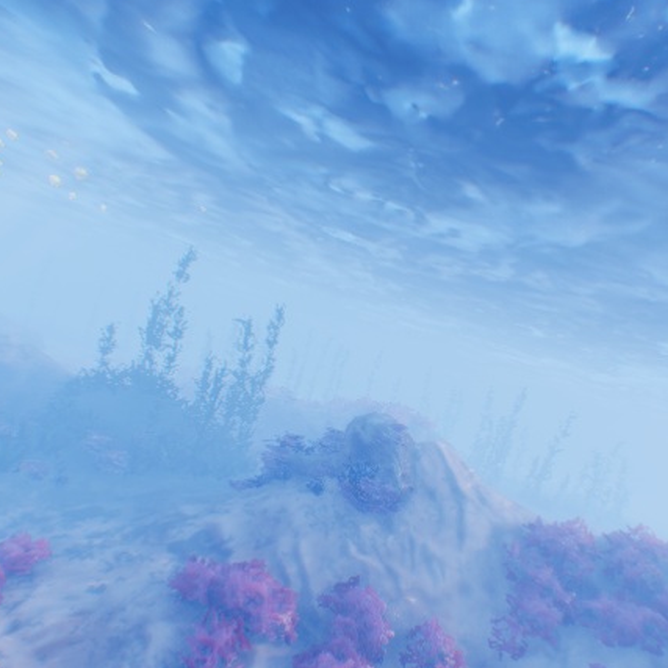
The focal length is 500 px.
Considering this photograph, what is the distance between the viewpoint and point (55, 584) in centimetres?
1052

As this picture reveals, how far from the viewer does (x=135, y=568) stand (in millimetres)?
10969

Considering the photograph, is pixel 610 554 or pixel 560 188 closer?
pixel 610 554

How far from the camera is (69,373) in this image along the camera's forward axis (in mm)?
24423

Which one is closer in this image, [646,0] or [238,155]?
[646,0]

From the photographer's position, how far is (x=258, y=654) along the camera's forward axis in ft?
29.3

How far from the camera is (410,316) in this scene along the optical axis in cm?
5183

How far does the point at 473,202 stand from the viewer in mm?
17818

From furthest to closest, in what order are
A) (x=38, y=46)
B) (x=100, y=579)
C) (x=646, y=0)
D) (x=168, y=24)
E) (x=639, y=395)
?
(x=639, y=395), (x=38, y=46), (x=168, y=24), (x=100, y=579), (x=646, y=0)

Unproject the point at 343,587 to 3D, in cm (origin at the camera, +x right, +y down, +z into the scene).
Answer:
(23, 577, 1070)

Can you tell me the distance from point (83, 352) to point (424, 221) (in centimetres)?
3880

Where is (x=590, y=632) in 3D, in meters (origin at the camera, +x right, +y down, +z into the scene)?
(6.08, 7.07, 10.48)

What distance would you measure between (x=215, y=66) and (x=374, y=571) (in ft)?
45.9

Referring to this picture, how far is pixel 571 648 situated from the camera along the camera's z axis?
10197mm

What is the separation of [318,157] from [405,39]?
7975 mm

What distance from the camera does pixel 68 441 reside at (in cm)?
1986

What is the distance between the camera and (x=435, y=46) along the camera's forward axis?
10.9 metres

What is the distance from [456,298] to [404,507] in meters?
23.6

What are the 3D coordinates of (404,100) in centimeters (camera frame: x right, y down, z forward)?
(184, -568, 1324)

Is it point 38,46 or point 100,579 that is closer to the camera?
point 100,579

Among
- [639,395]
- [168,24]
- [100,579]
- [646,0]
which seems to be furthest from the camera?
[639,395]

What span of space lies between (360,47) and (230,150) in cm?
1052

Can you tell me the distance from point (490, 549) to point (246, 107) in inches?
591
